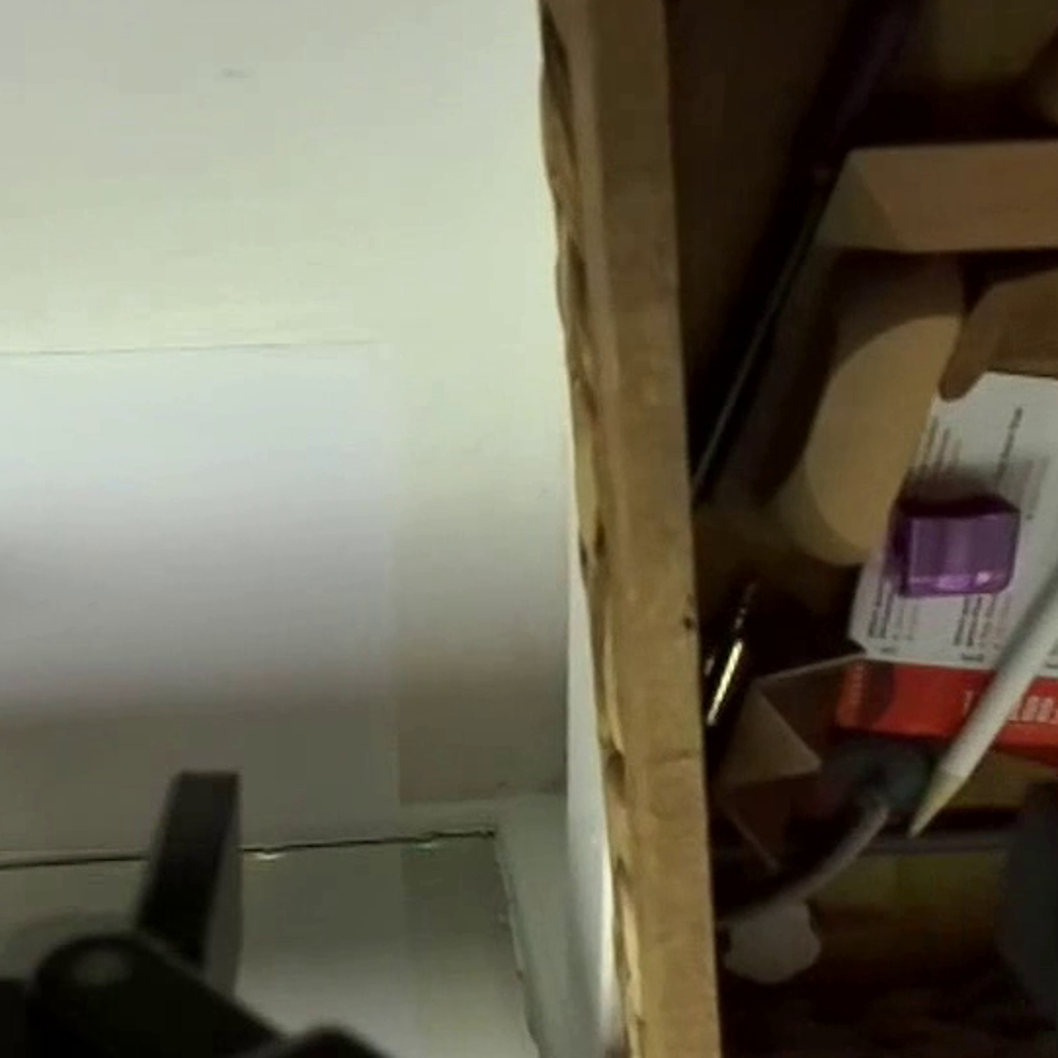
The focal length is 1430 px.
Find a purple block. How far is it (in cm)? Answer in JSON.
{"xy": [949, 557], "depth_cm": 31.6}
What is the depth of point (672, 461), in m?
0.22
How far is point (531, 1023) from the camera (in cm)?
55.2
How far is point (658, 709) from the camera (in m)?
0.24
